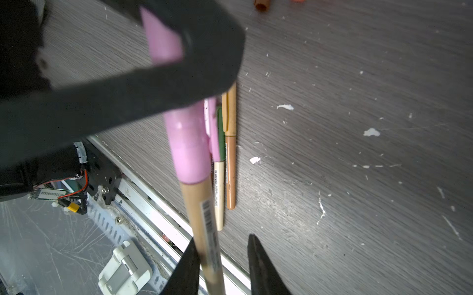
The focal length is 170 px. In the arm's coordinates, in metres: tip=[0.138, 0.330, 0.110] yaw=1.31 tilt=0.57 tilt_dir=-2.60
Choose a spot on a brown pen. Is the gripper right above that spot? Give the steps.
Brown pen: pixel (229, 130)
Where the gripper would land: (261, 190)
Error right in the image: about -0.033 m
Error up in the image: about 0.061 m
Image right, in the arm's axes = (cos(yaw), sin(yaw)) = (cos(1.31), sin(1.31)) = (0.258, 0.966)
Image up, in the arm's axes = (-sin(yaw), cos(yaw)) = (-0.966, 0.258)
Move = error right * image right + error up * image up = -0.033 * (0.258, 0.966) + 0.061 * (-0.966, 0.258) = (-0.067, -0.016) m
New position = tip + move = (0.138, 0.330) + (-0.067, -0.016) = (0.071, 0.314) m
Length of the move = sqrt((-0.067)^2 + (-0.016)^2) = 0.069 m
Lined up (within 0.02 m)? 0.069 >= 0.02, so no
